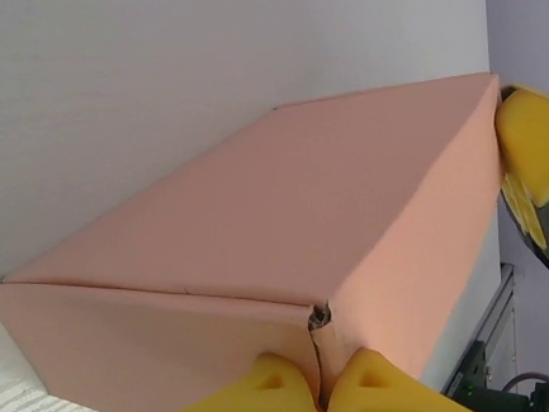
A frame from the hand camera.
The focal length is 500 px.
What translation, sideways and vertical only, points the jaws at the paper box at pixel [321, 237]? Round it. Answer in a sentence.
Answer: Before approaching the paper box, the arm must first move 0 cm to the right and 2 cm up.
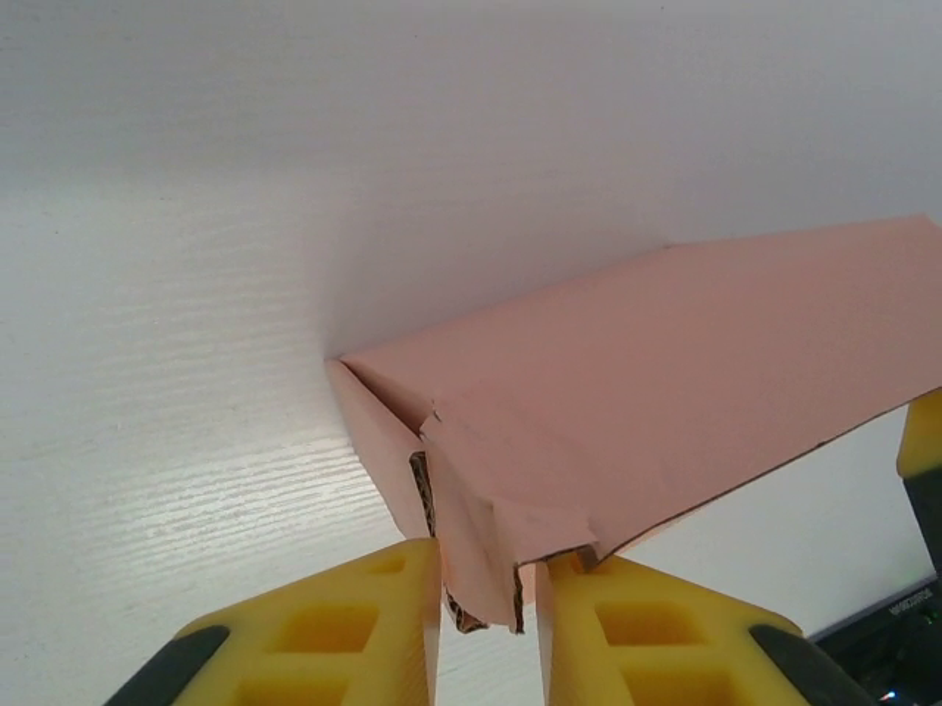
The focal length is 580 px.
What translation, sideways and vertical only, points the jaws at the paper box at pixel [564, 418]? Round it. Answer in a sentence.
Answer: Before approaching the paper box, the arm must first move 1 cm to the right and 2 cm up.
